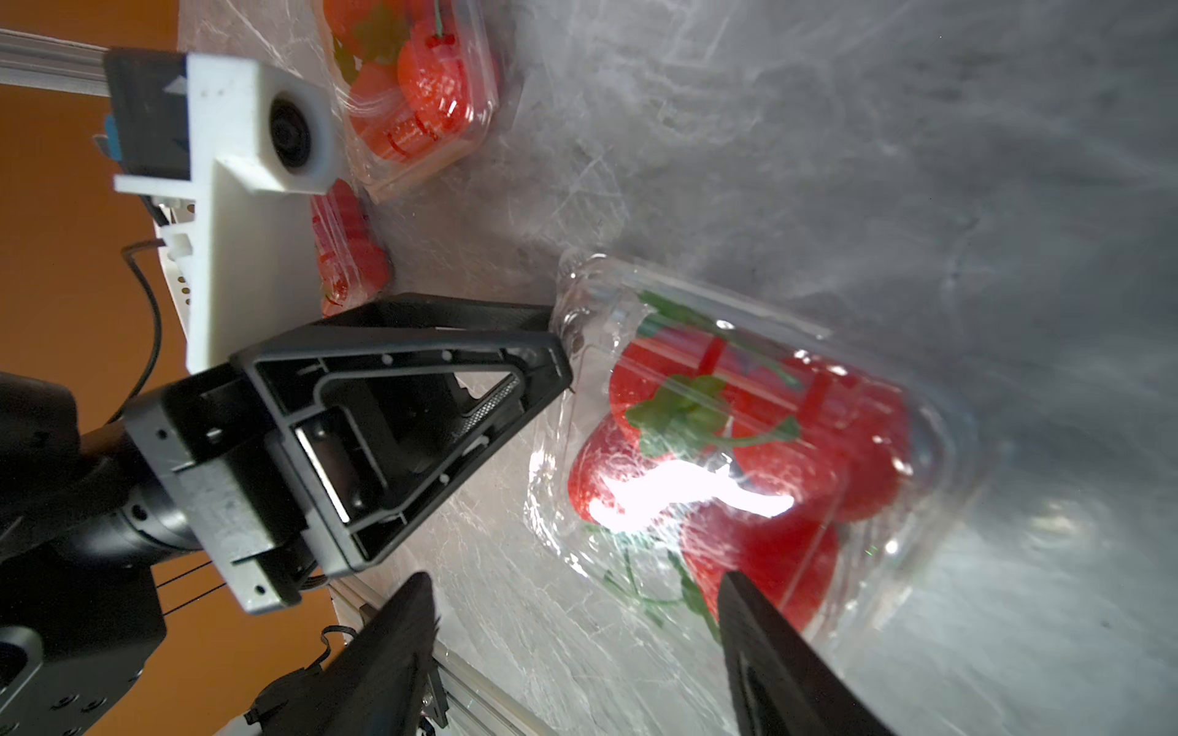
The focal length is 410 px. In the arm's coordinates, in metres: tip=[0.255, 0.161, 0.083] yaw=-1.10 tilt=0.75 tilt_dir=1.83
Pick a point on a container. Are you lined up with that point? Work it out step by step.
Container: at (411, 62)
Spot straight below the gripper: (652, 525)
Gap right in the picture ≈ -0.119 m
Gap up in the picture ≈ 0.128 m
Picture right, in the arm's axes = (cos(yaw), sin(yaw)) = (cos(-1.10), sin(-1.10)) = (0.454, -0.891)
Picture up, in the arm's axes = (-sin(yaw), cos(yaw)) = (0.891, 0.454)
Move = gap right × picture right + gap up × picture up = -0.119 × (0.454, -0.891) + 0.128 × (0.891, 0.454) = (0.060, 0.164) m
Target = tip + move = (0.255, 0.161) + (0.060, 0.164) = (0.315, 0.325) m
Length of the move = √(0.060² + 0.164²) = 0.175 m
Lined up (within 0.02 m)? 0.175 ≥ 0.02, so no
